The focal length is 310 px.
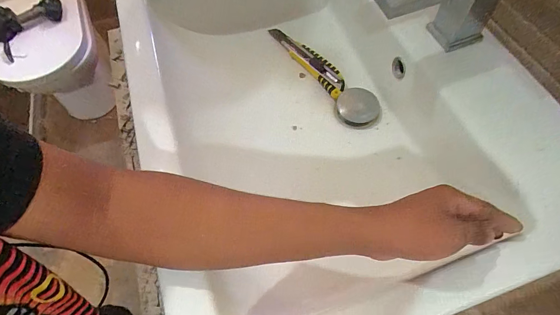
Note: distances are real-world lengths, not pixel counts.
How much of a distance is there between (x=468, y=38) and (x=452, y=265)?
0.29 m

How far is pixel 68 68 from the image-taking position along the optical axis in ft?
4.87

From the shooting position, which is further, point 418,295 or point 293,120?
point 293,120

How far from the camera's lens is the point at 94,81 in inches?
60.39

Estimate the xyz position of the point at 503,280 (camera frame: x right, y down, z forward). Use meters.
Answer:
(0.193, 0.107, 0.272)

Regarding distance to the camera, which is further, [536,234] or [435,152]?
[435,152]

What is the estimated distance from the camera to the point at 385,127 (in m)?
0.48

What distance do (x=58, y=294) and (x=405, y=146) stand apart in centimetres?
42.7

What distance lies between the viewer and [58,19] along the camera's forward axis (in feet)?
4.51

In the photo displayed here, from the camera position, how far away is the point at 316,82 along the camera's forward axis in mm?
521

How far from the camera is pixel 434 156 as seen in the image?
0.43 meters

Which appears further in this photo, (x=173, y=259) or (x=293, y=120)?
(x=293, y=120)

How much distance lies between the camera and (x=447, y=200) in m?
0.26

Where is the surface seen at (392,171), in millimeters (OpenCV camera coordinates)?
(163, 20, 456)

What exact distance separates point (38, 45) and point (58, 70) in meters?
0.12

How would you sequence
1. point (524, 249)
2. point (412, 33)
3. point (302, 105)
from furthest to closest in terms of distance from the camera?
point (302, 105), point (412, 33), point (524, 249)

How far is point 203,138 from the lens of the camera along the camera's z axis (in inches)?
16.59

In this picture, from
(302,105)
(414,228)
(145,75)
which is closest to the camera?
(414,228)

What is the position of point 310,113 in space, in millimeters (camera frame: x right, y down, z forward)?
(49, -70, 501)

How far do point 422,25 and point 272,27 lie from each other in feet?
0.85

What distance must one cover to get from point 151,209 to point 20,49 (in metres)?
1.64

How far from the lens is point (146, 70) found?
1.337ft

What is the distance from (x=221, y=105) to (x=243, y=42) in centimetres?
13.7
